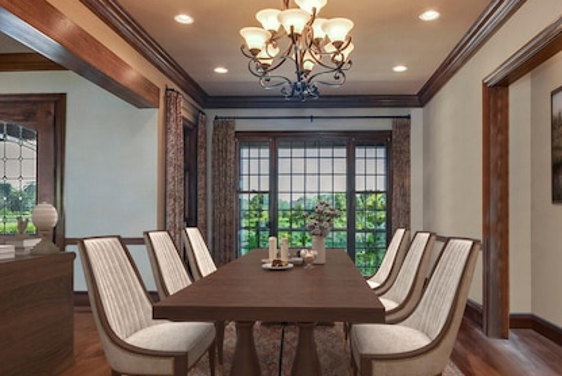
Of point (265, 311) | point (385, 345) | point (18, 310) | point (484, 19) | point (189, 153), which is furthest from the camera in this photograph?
point (189, 153)

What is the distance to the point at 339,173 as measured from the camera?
21.9 feet

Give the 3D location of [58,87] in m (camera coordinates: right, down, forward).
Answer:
(-2.48, -1.12, 5.16)

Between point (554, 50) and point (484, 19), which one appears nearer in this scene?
point (554, 50)

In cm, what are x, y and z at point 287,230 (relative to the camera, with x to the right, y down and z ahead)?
(10, 64, 661)

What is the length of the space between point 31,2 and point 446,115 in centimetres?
431

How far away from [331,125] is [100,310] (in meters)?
5.00

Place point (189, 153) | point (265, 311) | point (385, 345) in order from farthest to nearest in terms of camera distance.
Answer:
point (189, 153), point (385, 345), point (265, 311)

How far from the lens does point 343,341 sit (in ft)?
12.1

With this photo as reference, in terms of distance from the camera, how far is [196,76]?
571 cm

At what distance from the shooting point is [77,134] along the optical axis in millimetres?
5154

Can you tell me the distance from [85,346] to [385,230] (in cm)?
432

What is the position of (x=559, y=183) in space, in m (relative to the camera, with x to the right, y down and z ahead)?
(2.39, -0.04, 3.68)

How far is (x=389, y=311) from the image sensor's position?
2.73m

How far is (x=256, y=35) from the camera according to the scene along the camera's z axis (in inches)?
113

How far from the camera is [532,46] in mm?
3029

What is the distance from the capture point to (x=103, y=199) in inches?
200

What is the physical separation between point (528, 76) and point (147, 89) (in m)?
3.77

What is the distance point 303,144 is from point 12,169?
12.2ft

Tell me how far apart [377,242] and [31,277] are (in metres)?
4.81

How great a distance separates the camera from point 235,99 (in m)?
6.62

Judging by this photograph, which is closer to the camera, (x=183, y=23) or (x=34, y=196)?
(x=183, y=23)

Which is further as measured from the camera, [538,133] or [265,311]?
[538,133]
